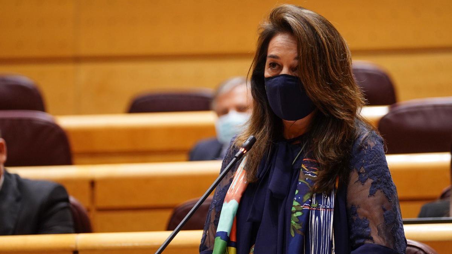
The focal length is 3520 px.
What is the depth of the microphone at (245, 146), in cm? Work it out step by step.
Edges: (254, 136), (237, 158)
Real size across the line of sight ≈ 6.7 cm
Size in the image = √((254 - 237)² + (158 - 136)²) = 28 px
Depth = focal length · real size / size in the image = 3520 · 6.7 / 28 = 842.3 cm
